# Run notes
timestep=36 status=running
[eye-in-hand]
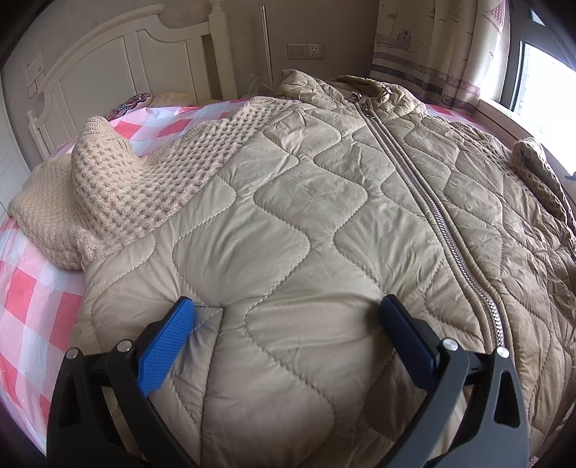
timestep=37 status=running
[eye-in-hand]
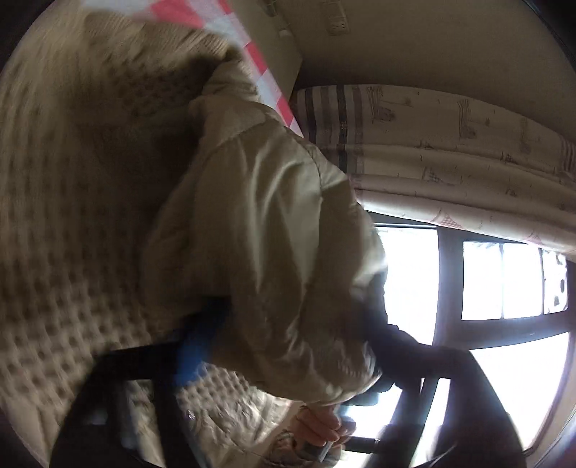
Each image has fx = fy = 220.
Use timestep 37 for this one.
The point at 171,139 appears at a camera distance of 13.5cm.
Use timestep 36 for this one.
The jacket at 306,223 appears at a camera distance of 14.8cm.
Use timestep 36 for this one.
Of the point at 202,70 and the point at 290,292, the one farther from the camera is the point at 202,70.
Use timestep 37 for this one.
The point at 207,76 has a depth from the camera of 14.7cm.
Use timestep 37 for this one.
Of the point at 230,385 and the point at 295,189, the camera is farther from the point at 230,385.
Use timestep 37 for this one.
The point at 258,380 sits 9.3cm from the camera.
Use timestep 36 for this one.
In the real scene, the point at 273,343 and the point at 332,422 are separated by 4.6cm, point to point.
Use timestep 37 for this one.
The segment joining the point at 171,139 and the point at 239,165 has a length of 9.0cm.
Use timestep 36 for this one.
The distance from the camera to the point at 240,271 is 12.3cm.
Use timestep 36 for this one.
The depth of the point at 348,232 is 14.1cm.
